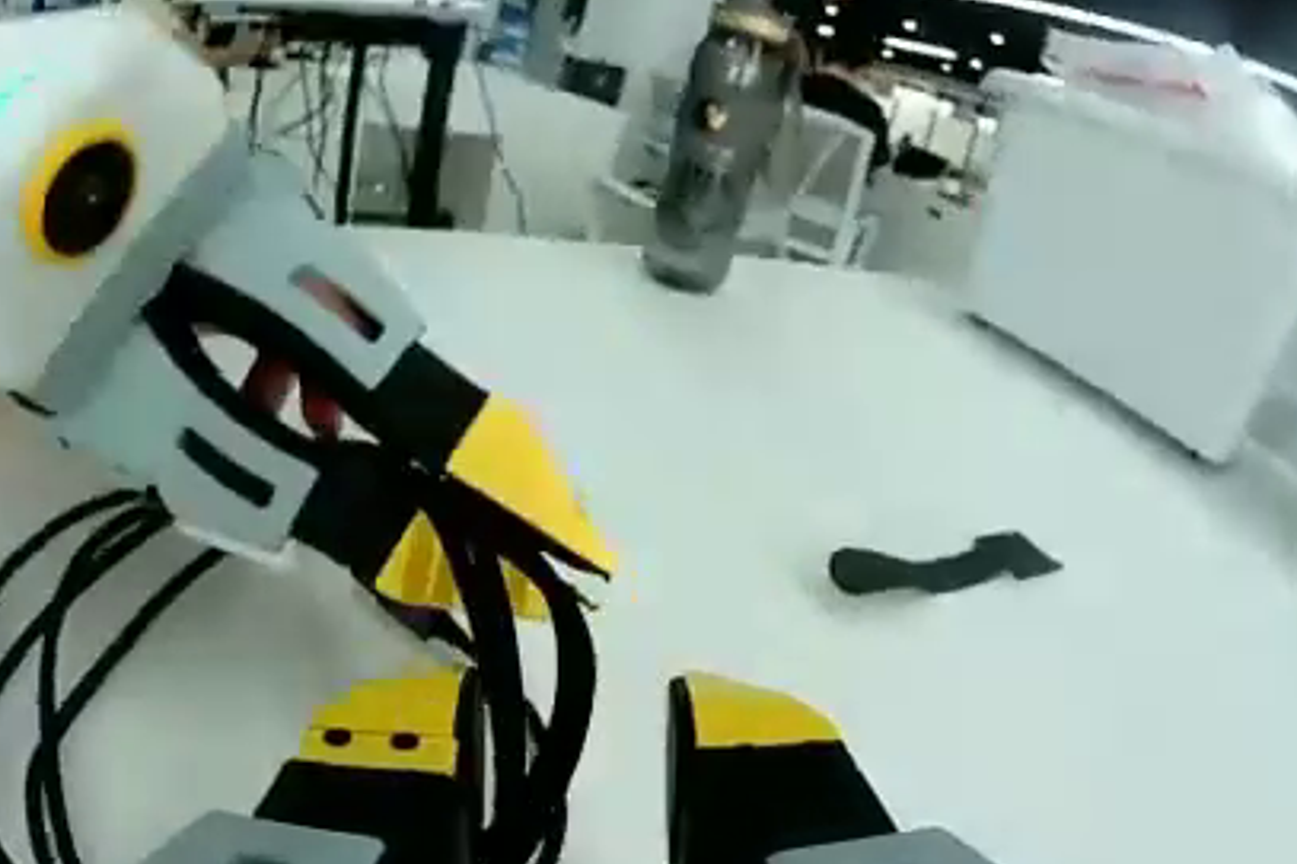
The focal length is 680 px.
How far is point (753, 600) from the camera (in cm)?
21.5
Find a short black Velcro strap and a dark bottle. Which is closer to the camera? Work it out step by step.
Short black Velcro strap: at (935, 575), depth ≈ 23.7 cm
Dark bottle: at (696, 189), depth ≈ 48.7 cm
Comparison: 23.7 < 48.7
Answer: short black Velcro strap
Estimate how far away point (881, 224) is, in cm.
253.9
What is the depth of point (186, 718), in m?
0.127
